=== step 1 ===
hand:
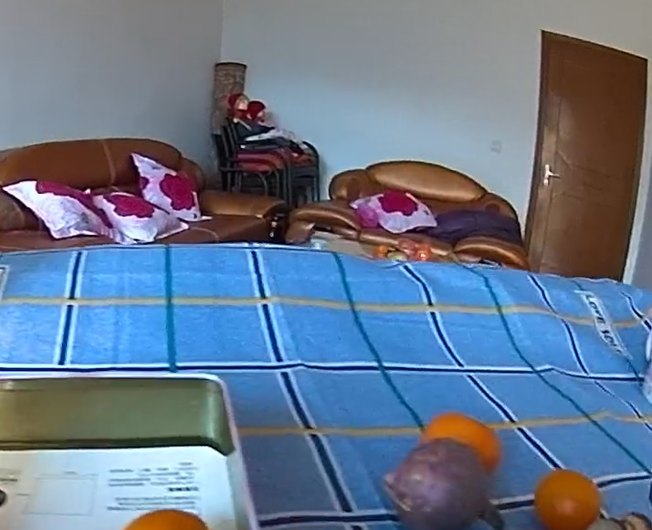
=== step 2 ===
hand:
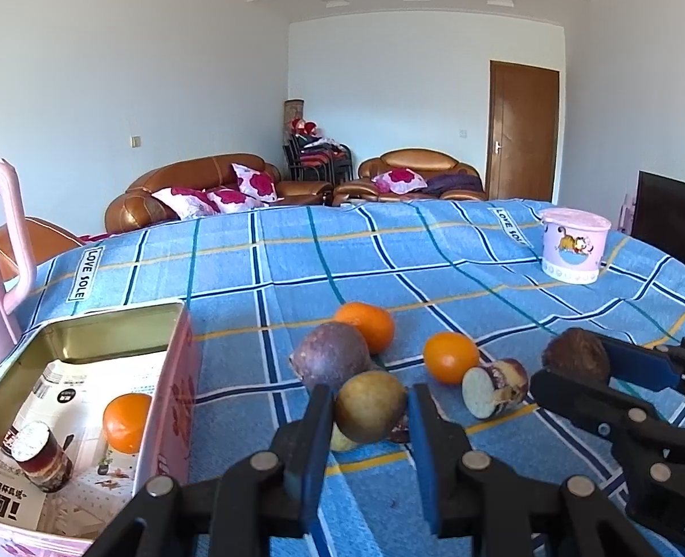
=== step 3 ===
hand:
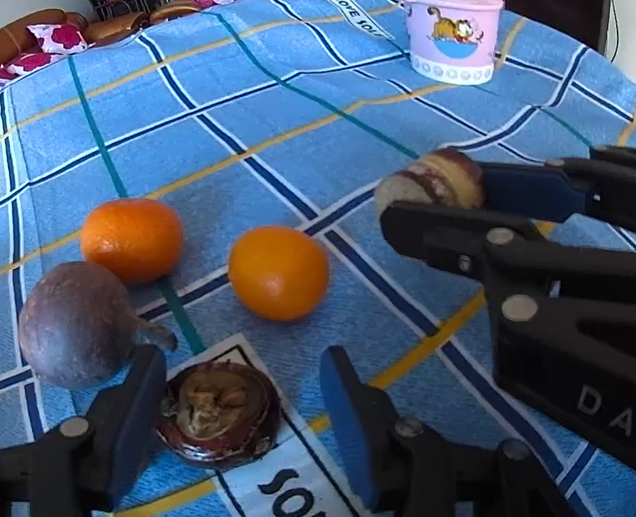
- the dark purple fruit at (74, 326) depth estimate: 10 cm
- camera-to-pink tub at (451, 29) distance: 27 cm
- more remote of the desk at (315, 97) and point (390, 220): the desk at (315, 97)
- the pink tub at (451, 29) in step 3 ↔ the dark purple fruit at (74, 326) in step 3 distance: 34 cm
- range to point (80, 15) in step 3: 240 cm
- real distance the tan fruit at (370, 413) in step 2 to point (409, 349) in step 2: 16 cm
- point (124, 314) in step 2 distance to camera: 24 cm
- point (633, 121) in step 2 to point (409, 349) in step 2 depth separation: 175 cm
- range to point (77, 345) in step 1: 37 cm
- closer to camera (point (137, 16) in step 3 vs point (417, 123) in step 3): point (417, 123) in step 3
